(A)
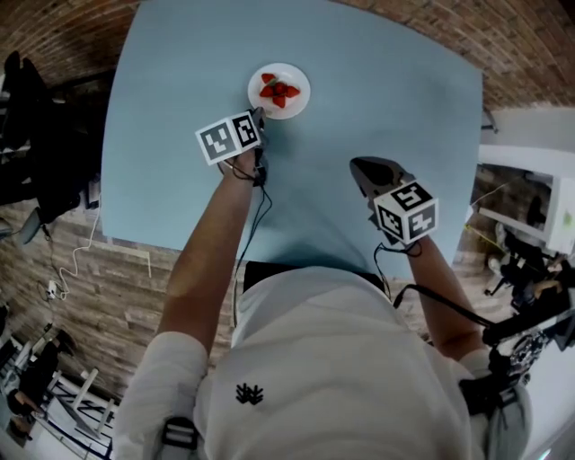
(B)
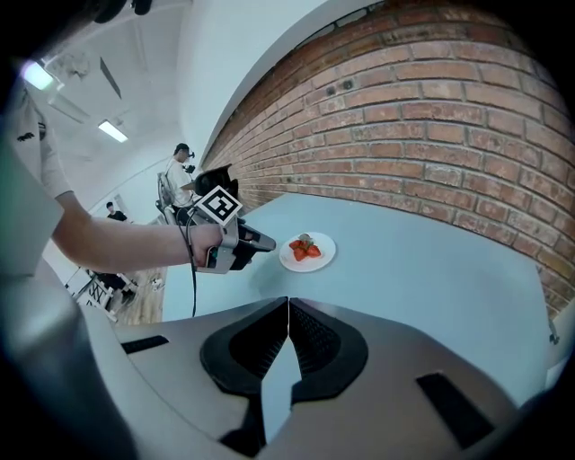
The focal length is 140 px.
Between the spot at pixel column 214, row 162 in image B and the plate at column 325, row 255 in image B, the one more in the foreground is the plate at column 325, row 255 in image B.
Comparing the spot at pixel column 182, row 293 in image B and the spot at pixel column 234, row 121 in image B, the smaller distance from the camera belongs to the spot at pixel column 182, row 293 in image B.
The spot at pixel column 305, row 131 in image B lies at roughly 53.2 cm from the camera.
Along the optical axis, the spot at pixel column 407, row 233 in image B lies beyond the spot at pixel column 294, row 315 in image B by 21.5 cm.
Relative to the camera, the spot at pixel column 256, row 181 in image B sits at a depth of 116.2 cm.
